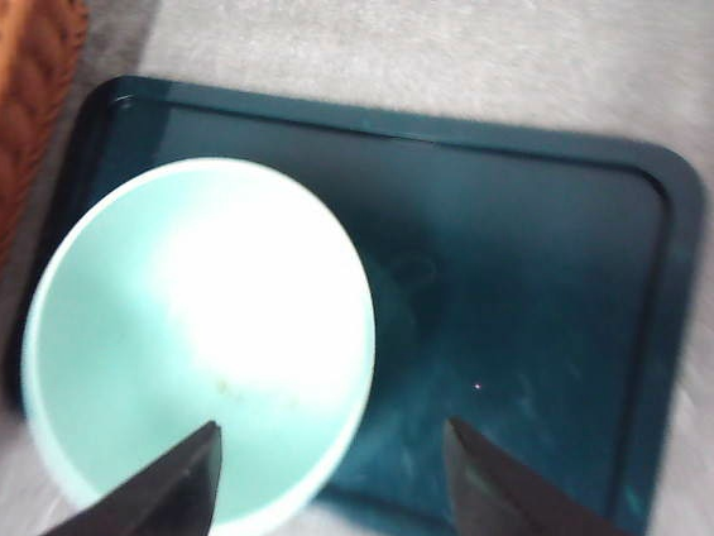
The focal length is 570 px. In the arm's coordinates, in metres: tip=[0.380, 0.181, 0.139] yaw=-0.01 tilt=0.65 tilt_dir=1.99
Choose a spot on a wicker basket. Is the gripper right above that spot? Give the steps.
Wicker basket: pixel (18, 76)
Where the gripper would land: (409, 434)
Offset right in the picture ≈ -0.147 m
Offset up in the picture ≈ 0.141 m
Picture right, in the arm's axes = (cos(yaw), sin(yaw)) = (cos(-0.01), sin(-0.01)) = (1.000, -0.010)
Picture up, in the arm's axes = (-sin(yaw), cos(yaw)) = (0.010, 1.000)
Move = offset right × picture right + offset up × picture up = -0.147 × (1.000, -0.010) + 0.141 × (0.010, 1.000) = (-0.146, 0.142) m
Target = tip + move = (0.380, 0.181) + (-0.146, 0.142) = (0.234, 0.323) m
Distance to move = √((-0.146)² + 0.142²) = 0.204 m
Lined up (within 0.02 m)? 0.204 ≥ 0.02, so no
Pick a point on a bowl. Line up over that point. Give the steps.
Bowl: pixel (206, 296)
Where the gripper would land: (409, 434)
Offset right in the picture ≈ -0.082 m
Offset up in the picture ≈ 0.055 m
Picture right, in the arm's axes = (cos(yaw), sin(yaw)) = (cos(-0.01), sin(-0.01)) = (1.000, -0.010)
Picture up, in the arm's axes = (-sin(yaw), cos(yaw)) = (0.010, 1.000)
Move = offset right × picture right + offset up × picture up = -0.082 × (1.000, -0.010) + 0.055 × (0.010, 1.000) = (-0.081, 0.056) m
Target = tip + move = (0.380, 0.181) + (-0.081, 0.056) = (0.299, 0.237) m
Distance to move = √((-0.081)² + 0.056²) = 0.098 m
Lined up already (within 0.02 m)? 0.098 ≥ 0.02, so no
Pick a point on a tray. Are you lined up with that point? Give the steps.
Tray: pixel (528, 255)
Where the gripper would land: (409, 434)
Offset right in the picture ≈ 0.046 m
Offset up in the picture ≈ 0.066 m
Picture right, in the arm's axes = (cos(yaw), sin(yaw)) = (cos(-0.01), sin(-0.01)) = (1.000, -0.010)
Picture up, in the arm's axes = (-sin(yaw), cos(yaw)) = (0.010, 1.000)
Move = offset right × picture right + offset up × picture up = 0.046 × (1.000, -0.010) + 0.066 × (0.010, 1.000) = (0.047, 0.066) m
Target = tip + move = (0.380, 0.181) + (0.047, 0.066) = (0.427, 0.247) m
Distance to move = √(0.047² + 0.066²) = 0.081 m
Lined up (within 0.02 m)? 0.081 ≥ 0.02, so no
